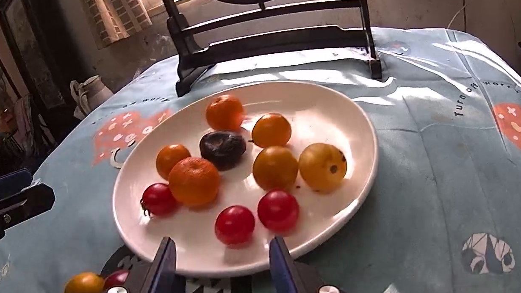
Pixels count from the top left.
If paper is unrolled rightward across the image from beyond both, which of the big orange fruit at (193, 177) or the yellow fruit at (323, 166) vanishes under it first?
the big orange fruit
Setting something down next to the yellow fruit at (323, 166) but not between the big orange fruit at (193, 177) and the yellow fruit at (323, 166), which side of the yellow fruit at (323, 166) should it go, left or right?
right
